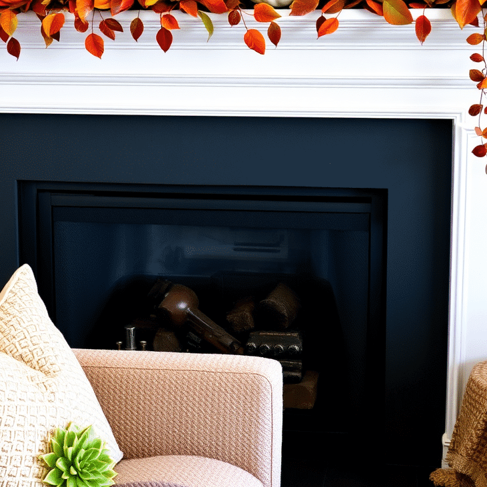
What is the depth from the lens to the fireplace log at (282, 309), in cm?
263.9
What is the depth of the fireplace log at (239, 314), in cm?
267.6
